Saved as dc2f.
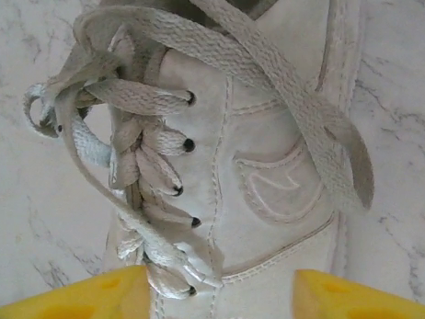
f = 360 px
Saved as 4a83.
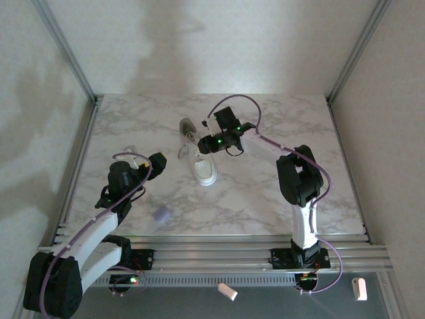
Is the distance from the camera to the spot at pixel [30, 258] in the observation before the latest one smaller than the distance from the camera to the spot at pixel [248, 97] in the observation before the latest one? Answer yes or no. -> No
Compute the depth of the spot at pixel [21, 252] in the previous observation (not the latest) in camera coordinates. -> 9.6 inches
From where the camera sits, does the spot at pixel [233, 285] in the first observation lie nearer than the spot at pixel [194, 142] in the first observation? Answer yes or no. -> No
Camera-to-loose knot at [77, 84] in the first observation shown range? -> 3.6 inches
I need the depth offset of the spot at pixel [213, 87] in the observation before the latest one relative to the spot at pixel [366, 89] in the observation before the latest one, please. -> -3.0 inches
